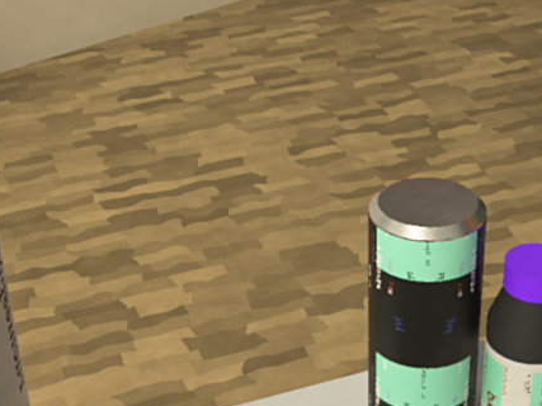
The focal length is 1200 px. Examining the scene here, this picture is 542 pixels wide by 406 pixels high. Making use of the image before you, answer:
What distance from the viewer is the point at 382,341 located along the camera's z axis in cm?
55.8

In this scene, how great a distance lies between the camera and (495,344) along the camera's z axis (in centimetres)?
55.4

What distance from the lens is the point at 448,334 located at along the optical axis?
0.545m

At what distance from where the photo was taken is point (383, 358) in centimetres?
56.2

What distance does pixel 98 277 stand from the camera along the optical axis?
2.447 meters

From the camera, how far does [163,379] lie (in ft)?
7.045

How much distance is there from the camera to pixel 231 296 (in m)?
2.368

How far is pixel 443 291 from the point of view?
53.2cm
